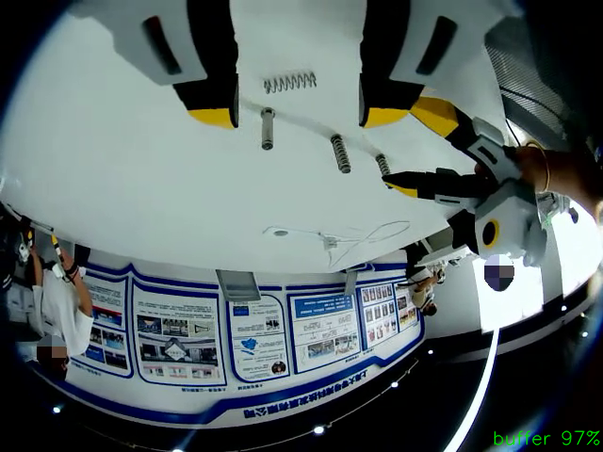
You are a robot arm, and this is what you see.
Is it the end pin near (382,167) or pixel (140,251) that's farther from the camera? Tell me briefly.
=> Probably pixel (140,251).
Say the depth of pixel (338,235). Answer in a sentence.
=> The camera is 62.1 centimeters from pixel (338,235).
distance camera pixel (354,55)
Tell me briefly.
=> 13.8 centimeters.
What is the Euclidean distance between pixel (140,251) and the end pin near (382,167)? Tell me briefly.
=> Approximately 90.5 centimeters.
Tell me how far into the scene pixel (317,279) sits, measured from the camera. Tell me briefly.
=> Around 266.0 centimeters.
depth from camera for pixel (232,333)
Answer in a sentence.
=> I'd say 176.6 centimeters.
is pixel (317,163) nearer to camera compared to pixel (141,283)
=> yes
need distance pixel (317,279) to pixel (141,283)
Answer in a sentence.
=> It's about 221.9 centimeters.
